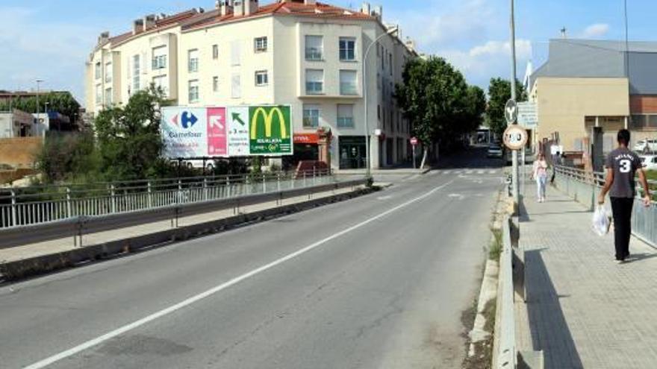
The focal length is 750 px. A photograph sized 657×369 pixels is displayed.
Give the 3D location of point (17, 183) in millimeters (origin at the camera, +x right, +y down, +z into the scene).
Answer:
(-23973, -58, 58000)

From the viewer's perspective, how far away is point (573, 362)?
609 cm

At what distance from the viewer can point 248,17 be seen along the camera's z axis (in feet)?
227

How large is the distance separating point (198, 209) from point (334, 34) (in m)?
51.1

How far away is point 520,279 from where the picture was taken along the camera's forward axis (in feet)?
27.8

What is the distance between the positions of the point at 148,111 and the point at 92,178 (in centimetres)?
738

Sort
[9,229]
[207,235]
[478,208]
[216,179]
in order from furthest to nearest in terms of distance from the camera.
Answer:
[216,179], [478,208], [207,235], [9,229]

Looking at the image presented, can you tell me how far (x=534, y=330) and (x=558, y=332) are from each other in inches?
8.9

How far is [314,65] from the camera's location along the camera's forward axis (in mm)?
68188

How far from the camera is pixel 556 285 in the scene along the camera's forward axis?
968cm

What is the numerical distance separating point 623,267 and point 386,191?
3082cm

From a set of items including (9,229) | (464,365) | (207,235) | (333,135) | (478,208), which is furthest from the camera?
(333,135)

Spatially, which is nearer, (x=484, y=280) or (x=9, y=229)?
(x=484, y=280)

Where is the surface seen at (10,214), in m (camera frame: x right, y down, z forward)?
(-6.80, 0.64, 16.06)

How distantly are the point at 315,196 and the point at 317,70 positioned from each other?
36.8m

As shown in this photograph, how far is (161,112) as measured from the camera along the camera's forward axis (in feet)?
156

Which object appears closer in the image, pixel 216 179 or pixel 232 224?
pixel 232 224

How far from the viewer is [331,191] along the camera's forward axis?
120 ft

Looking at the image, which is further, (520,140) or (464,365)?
(520,140)

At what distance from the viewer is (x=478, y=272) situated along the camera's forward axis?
38.3 ft

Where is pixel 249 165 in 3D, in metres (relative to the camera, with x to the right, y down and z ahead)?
(-5.25, -1.29, 50.19)

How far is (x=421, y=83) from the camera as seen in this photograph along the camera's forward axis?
7412cm

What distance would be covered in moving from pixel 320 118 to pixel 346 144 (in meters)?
3.36
